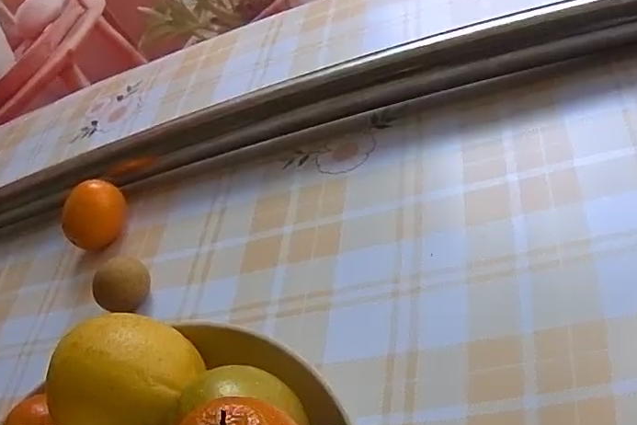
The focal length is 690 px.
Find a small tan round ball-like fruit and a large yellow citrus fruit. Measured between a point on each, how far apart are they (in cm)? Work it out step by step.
Small tan round ball-like fruit: at (123, 283), depth ≈ 32.6 cm
Large yellow citrus fruit: at (119, 374), depth ≈ 23.5 cm
Difference across the image ≈ 3.4 cm
Depth difference = 32.6 − 23.5 = 9.1 cm
Distance = √(difference across the image² + depth difference²) = √(3.4² + 9.1²) = 9.7 cm
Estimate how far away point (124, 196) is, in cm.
41.1
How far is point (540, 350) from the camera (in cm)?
21.2
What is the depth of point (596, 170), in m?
0.24
